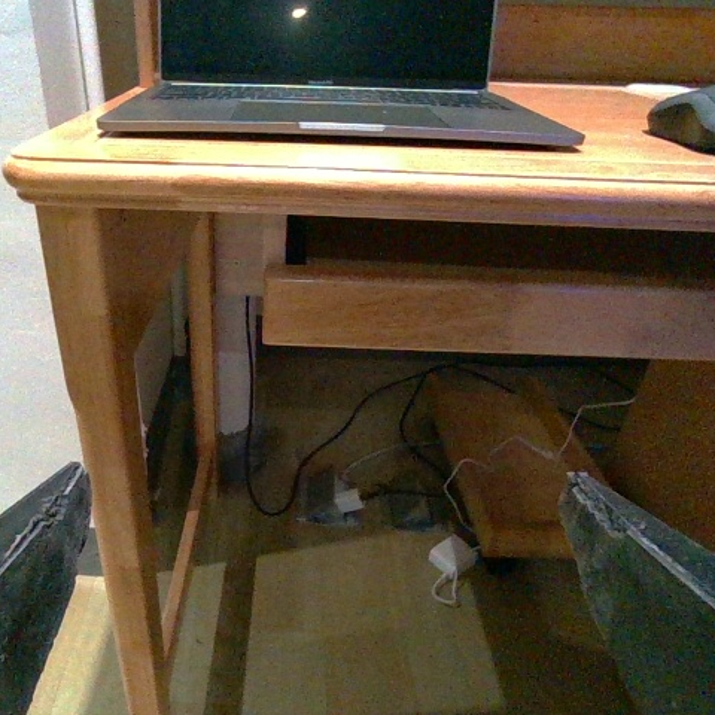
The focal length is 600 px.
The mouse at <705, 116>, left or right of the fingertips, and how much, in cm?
right by 26.4 cm

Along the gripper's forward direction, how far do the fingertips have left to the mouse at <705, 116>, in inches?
12.6 in

